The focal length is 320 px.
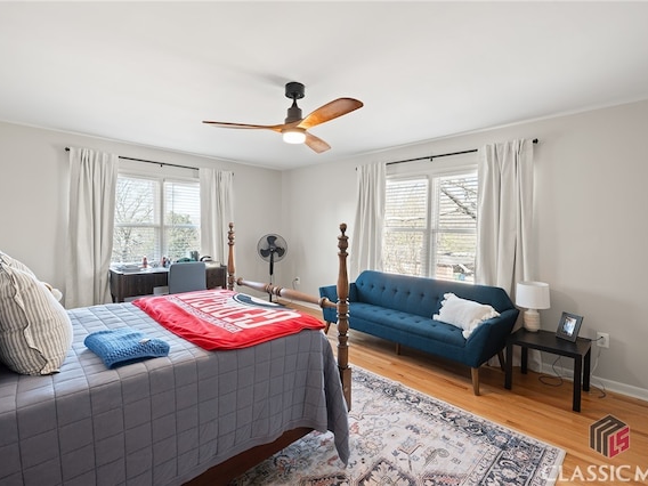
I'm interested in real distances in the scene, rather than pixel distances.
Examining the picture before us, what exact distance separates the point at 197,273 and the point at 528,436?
345 cm

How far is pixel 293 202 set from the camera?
564cm

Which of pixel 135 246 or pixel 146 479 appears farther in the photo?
pixel 135 246

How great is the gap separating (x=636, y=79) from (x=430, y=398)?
2.71 m

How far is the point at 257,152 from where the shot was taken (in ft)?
14.6

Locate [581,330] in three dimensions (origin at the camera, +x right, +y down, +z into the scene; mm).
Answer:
(2269, 772, 2895)

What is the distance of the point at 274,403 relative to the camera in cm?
168

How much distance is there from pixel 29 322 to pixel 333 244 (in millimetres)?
3915

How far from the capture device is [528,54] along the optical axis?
1.96 meters

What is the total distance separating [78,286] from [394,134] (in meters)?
3.93

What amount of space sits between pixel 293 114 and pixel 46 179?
3.03m

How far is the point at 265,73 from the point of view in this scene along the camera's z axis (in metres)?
2.19

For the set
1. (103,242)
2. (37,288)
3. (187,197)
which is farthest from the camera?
(187,197)

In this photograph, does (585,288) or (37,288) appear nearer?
(37,288)

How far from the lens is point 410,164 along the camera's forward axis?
404 centimetres

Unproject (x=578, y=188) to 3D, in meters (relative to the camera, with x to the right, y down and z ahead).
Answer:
(2.24, -0.48, 2.89)

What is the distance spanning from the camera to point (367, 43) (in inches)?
73.0

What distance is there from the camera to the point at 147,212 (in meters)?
4.24

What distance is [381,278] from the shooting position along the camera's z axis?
3.97 m

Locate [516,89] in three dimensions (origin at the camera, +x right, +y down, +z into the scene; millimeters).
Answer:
(1439, -1149, 2449)

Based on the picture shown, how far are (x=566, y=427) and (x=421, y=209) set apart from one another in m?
2.46

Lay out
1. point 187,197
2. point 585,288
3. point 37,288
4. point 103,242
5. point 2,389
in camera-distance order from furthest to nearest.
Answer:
point 187,197 > point 103,242 > point 585,288 > point 37,288 > point 2,389
